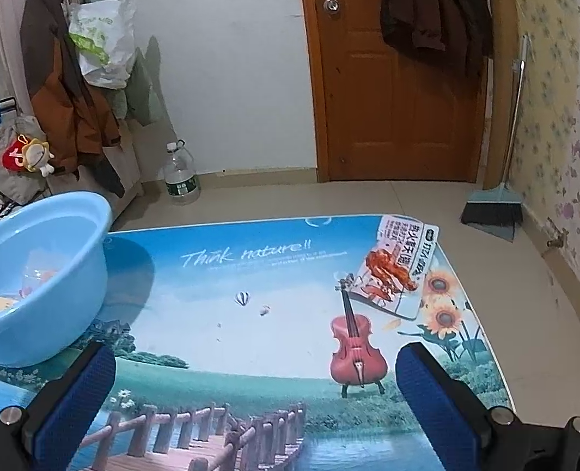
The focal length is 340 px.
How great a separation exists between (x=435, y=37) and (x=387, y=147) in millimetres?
631

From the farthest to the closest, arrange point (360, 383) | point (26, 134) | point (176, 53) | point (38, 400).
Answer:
point (176, 53), point (26, 134), point (360, 383), point (38, 400)

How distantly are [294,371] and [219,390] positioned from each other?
6.1 centimetres

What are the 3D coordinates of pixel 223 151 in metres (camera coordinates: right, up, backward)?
(-0.341, 0.440, -1.670)

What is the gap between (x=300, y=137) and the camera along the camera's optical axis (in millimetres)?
1614

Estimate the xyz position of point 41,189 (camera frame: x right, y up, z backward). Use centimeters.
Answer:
(-86.3, 17.2, -92.2)

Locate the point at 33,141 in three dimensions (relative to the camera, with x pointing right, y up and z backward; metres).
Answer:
(-0.817, 0.316, -0.813)

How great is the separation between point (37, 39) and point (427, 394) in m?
1.261

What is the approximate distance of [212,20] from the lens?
127.7 cm

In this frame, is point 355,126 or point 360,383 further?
point 355,126

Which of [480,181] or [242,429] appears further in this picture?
[480,181]

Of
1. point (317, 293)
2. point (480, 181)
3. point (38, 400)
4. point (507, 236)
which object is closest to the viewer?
point (38, 400)

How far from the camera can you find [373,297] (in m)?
0.297

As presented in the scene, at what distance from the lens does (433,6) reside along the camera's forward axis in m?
1.009

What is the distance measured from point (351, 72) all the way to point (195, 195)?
39.10 inches

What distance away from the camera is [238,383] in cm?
24.1

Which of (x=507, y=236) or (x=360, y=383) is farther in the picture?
(x=507, y=236)

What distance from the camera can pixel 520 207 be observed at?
1.212m

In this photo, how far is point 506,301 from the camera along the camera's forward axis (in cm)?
96.7

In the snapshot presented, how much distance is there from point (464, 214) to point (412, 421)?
1331mm

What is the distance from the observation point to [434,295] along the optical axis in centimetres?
30.6

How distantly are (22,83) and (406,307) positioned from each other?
1.262 metres

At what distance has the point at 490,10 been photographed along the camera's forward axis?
41.44 inches
